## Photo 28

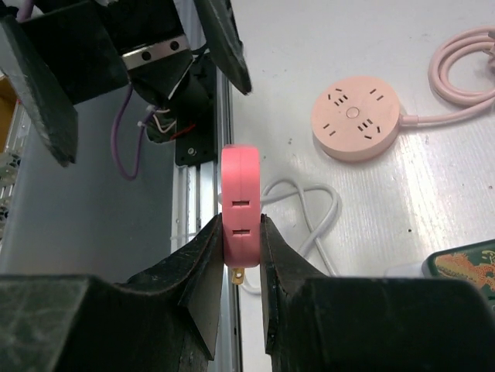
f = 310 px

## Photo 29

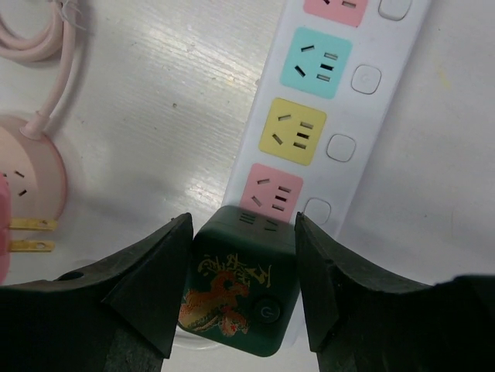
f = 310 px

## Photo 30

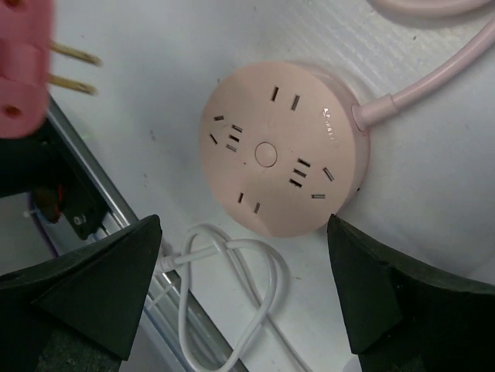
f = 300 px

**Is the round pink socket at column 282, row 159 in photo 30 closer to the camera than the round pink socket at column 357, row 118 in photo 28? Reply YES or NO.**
YES

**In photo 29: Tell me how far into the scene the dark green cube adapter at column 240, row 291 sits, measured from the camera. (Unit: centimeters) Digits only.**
14.3

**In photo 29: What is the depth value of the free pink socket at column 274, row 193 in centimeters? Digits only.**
19.4

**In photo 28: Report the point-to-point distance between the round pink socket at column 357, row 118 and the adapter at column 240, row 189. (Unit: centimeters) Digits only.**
26.4

